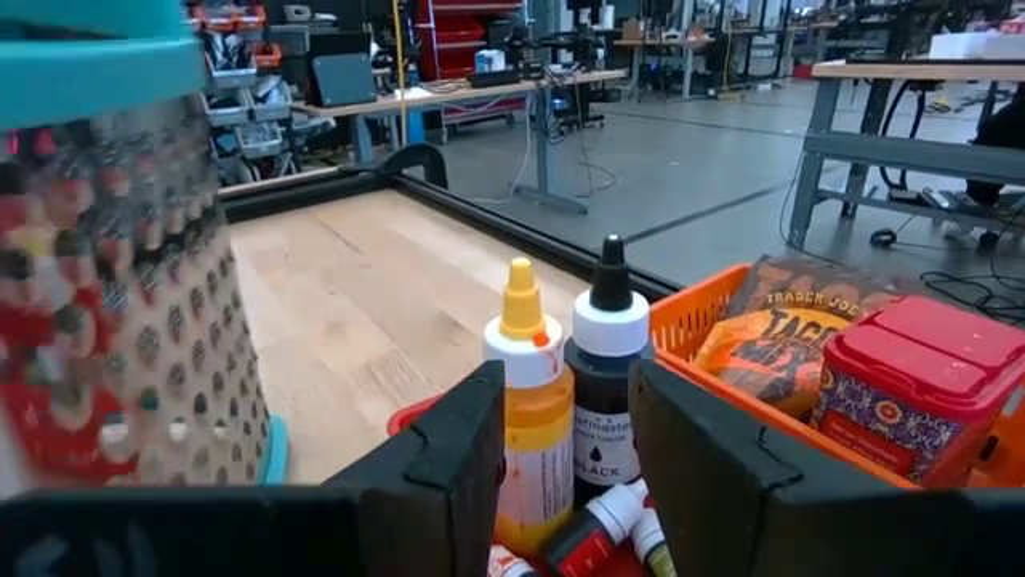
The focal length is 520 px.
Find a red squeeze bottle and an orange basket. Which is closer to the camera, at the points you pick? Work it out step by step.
Red squeeze bottle: at (578, 550), depth ≈ 18.1 cm
Orange basket: at (684, 313), depth ≈ 27.4 cm
Depths: 18.1 < 27.4
Answer: red squeeze bottle
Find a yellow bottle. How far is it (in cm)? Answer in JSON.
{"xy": [524, 335], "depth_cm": 16.4}
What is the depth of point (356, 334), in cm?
36.4
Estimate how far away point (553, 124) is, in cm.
306.0
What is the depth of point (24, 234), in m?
0.119
